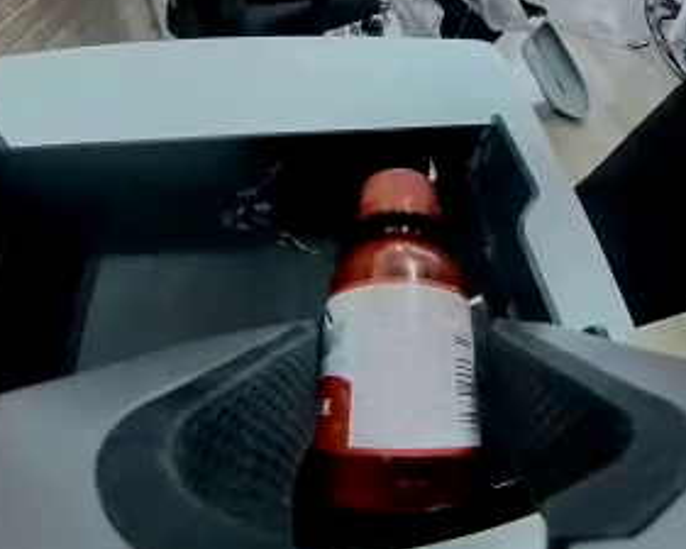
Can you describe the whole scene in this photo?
Two gripper fingers with dark textured pads are on either side of a reddish bottle with a white label. The bottle is in or just above a pale-rimmed, dark-lined compartment. Beyond the rim are a light floor and assorted clutter.

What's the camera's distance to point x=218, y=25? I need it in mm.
Roughly 759 mm.

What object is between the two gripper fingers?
A reddish bottle with a white label

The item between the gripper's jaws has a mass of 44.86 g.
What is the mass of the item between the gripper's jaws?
The item between the gripper's jaws has a mass of 44.86 g.

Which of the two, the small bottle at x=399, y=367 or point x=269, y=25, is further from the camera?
Point x=269, y=25.

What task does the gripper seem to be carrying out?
It seems to be picking up a bottle from a compartment or placing it there.

